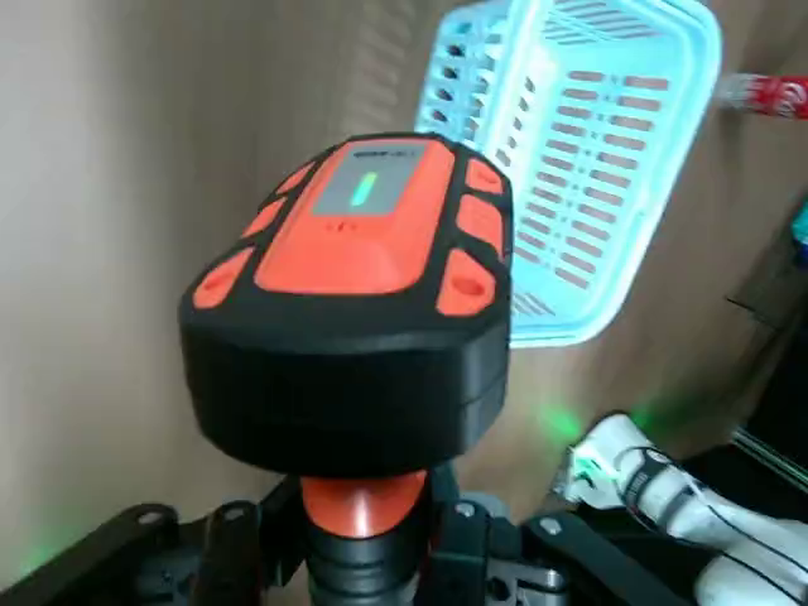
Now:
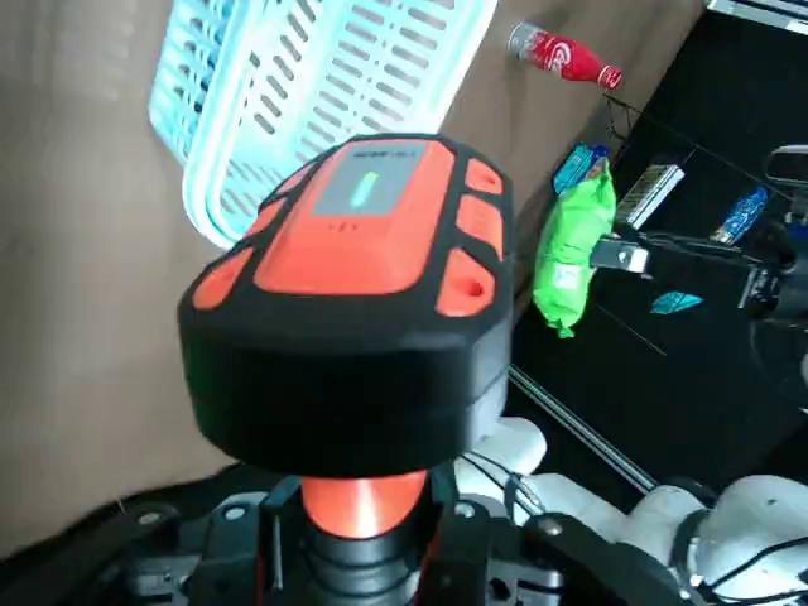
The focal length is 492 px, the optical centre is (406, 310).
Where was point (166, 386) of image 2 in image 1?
hidden
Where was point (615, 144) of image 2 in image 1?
out of view
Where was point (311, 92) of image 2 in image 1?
[522, 190]
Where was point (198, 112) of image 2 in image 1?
hidden
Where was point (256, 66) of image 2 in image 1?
hidden
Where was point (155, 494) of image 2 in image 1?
hidden
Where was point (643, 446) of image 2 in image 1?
out of view
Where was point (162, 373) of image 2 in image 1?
hidden
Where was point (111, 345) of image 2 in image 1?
hidden
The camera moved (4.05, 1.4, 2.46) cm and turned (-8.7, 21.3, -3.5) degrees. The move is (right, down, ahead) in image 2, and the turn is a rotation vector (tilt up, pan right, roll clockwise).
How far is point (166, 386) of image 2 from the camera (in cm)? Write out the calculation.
In image 1: hidden, so can't triangulate
Estimated depth: about 70.5 cm
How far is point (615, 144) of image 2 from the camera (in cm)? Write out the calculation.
In image 1: out of view, so can't triangulate
Estimated depth: about 123.8 cm
